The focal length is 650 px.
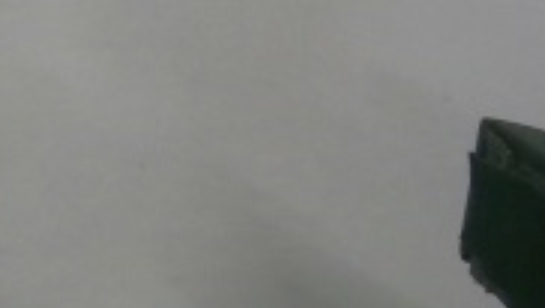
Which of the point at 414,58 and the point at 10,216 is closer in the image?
the point at 10,216

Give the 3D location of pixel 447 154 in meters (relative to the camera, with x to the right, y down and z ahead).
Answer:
(0.039, 0.000, 0.157)

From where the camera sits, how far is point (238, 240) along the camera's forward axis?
0.143m

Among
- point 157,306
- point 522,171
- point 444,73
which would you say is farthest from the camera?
point 444,73

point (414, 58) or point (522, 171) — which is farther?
point (414, 58)

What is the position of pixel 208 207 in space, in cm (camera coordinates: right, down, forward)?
(-1.5, 1.2, 14.5)

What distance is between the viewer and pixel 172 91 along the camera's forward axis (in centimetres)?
15.3

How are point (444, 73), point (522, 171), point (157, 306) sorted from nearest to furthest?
point (522, 171) < point (157, 306) < point (444, 73)

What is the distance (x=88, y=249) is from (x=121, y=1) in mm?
64

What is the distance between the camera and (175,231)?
142mm

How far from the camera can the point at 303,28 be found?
0.538 feet

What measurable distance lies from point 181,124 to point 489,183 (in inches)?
3.03

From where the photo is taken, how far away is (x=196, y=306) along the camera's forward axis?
0.137 metres

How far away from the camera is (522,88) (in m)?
0.166

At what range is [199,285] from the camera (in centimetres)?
13.9

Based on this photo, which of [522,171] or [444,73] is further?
[444,73]

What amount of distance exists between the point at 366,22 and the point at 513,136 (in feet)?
0.266

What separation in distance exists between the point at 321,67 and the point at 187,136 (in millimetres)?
37

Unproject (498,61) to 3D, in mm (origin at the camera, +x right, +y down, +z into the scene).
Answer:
(54, -23, 168)

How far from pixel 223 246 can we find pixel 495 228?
0.064 metres

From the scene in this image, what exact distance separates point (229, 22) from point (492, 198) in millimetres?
89

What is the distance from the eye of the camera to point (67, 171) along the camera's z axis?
14.3cm

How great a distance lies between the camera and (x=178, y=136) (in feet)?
0.491
